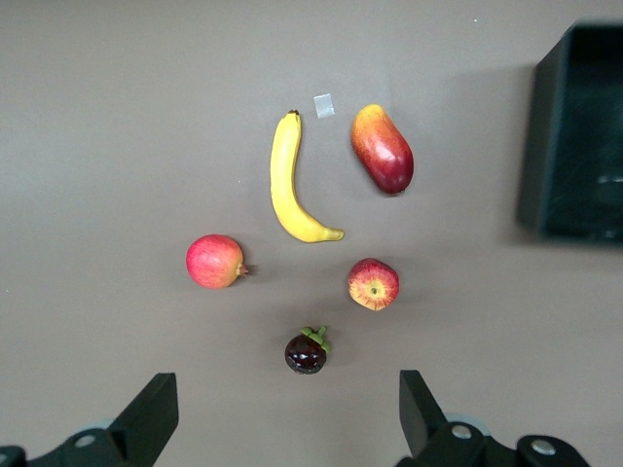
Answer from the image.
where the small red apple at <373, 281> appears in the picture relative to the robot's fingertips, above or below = above
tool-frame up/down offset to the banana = 5 cm up
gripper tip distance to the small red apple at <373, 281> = 35 cm
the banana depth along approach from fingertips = 37 cm
